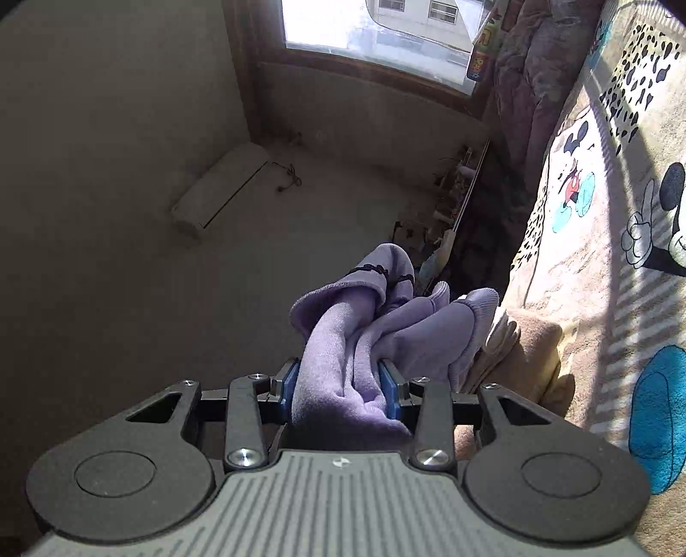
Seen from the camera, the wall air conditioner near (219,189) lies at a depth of 2.08 m.
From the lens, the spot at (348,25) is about 1.38 m away.
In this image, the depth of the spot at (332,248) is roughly 1.92 m.
